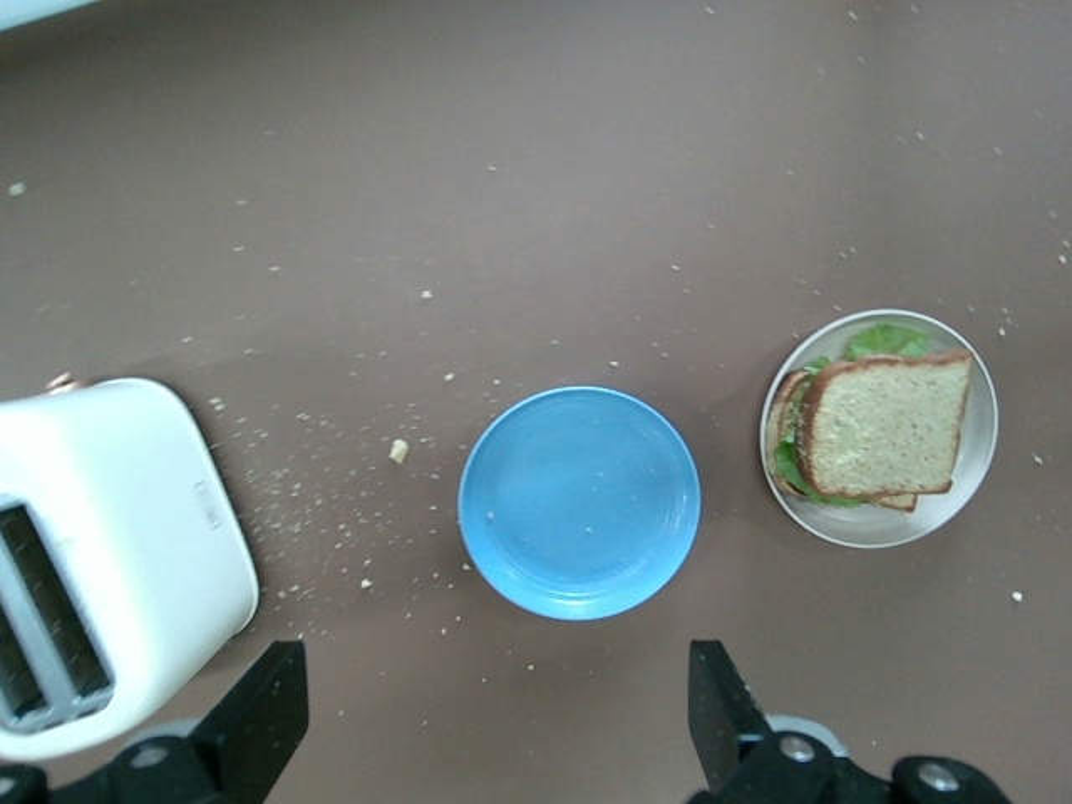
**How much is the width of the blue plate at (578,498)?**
Roughly 19.8 centimeters.

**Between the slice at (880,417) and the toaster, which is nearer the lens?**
The toaster.

